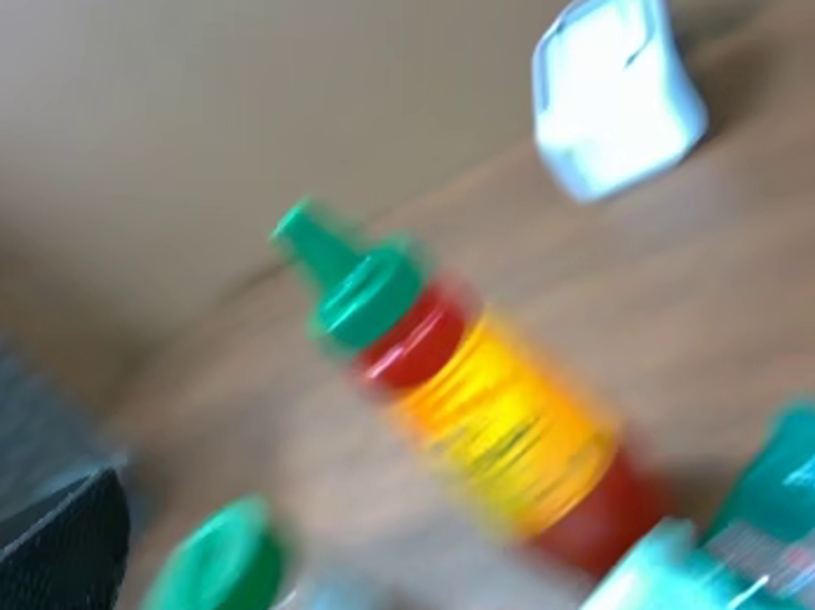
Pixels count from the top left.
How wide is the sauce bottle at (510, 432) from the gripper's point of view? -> Around 4.9 centimetres.
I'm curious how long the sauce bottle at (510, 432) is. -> Around 16.7 centimetres.
